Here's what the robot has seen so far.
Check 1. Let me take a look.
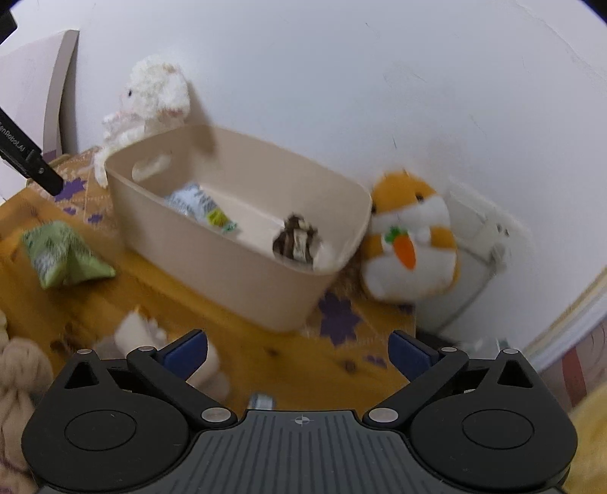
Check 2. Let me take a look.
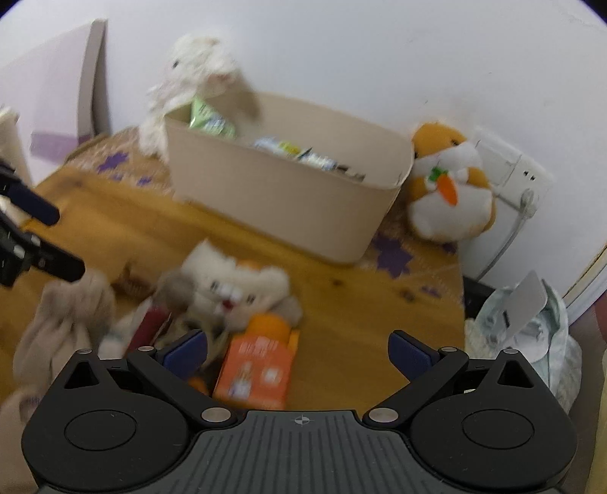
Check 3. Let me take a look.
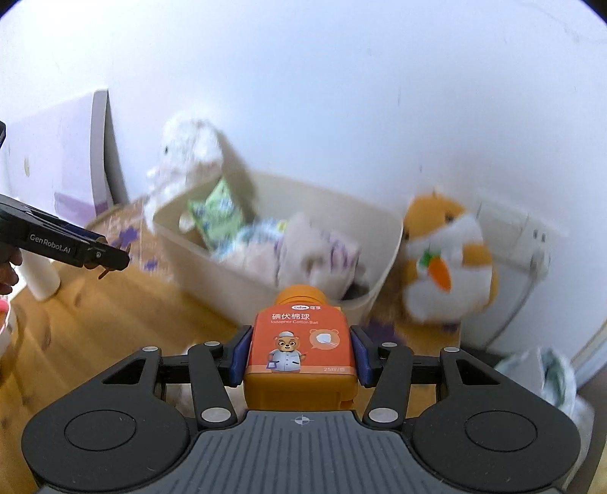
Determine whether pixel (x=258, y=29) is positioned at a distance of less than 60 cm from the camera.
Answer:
Yes.
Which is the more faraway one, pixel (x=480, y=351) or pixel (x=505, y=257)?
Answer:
Pixel (x=480, y=351).
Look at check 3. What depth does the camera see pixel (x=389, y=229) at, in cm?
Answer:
About 37.9 cm.
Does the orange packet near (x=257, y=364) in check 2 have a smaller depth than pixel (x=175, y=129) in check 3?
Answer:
Yes.
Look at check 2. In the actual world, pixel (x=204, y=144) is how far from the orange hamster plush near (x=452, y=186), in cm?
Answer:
About 31.1 cm.
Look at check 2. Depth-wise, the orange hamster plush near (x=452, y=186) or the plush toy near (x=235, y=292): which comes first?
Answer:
The plush toy.
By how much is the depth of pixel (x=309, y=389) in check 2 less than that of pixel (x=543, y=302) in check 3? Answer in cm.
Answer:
11.3 cm.
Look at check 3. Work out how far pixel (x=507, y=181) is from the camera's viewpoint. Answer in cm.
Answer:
About 30.5 cm.
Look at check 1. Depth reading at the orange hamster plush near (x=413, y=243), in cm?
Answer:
About 31.9 cm.
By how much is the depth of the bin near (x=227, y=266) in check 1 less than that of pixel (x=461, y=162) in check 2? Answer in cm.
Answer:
8.6 cm.
